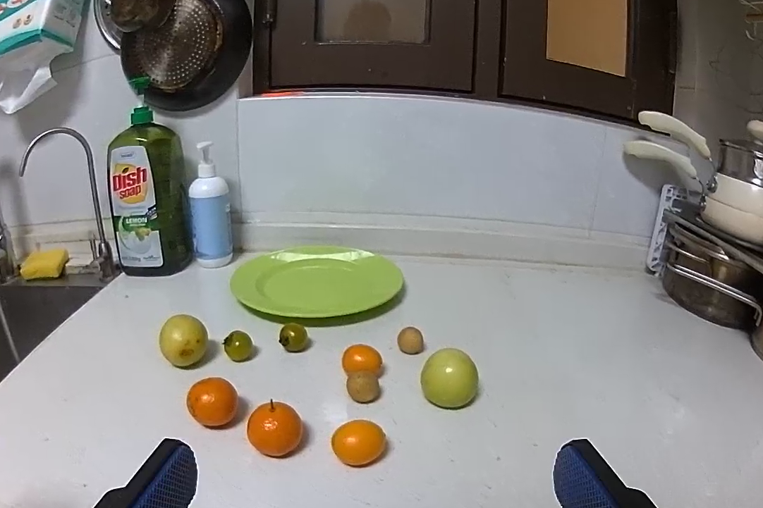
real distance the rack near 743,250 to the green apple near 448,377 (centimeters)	49.7
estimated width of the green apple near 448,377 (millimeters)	49
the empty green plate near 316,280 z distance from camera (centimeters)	57.8
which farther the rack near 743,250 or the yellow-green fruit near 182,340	rack
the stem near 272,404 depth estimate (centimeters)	30.1
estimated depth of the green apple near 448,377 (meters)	0.344
